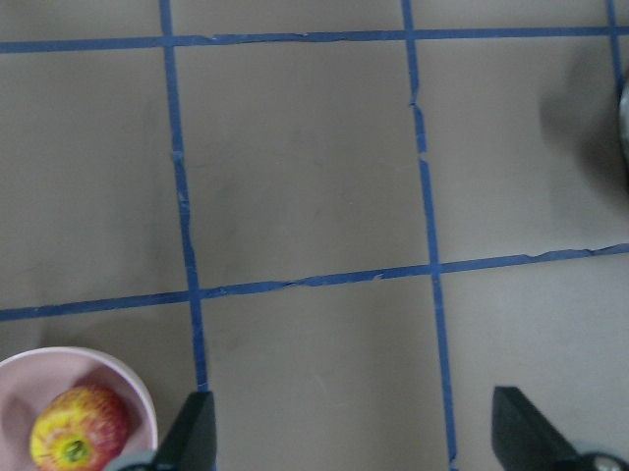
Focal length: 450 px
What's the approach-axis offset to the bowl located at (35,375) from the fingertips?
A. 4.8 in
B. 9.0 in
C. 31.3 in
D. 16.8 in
B.
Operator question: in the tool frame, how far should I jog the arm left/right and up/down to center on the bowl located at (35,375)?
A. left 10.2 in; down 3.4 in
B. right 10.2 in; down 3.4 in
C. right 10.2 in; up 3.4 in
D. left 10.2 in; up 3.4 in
A.
